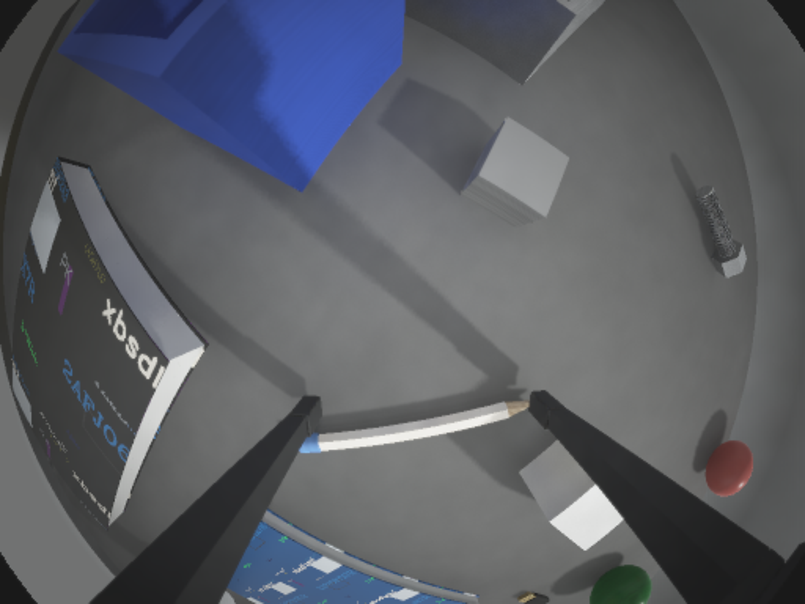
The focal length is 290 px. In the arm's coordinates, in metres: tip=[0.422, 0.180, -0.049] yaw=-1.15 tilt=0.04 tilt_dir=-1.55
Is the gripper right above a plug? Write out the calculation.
Plug: pixel (533, 598)
Going straight down, the gripper lands at: (426, 400)
Gap right in the image ≈ 0.105 m
Gap up in the image ≈ -0.220 m
Image right, in the arm's axes = (cos(yaw), sin(yaw)) = (cos(-1.15), sin(-1.15)) = (0.408, -0.913)
Image up, in the arm's axes = (-sin(yaw), cos(yaw)) = (0.913, 0.408)
Move = gap right × image right + gap up × image up = 0.105 × (0.408, -0.913) + (-0.220) × (0.913, 0.408) = (-0.158, -0.186) m
New position = tip + move = (0.422, 0.180) + (-0.158, -0.186) = (0.264, -0.006) m
Distance to move = √((-0.158)² + (-0.186)²) = 0.244 m
Lined up (within 0.02 m)? 0.244 ≥ 0.02, so no
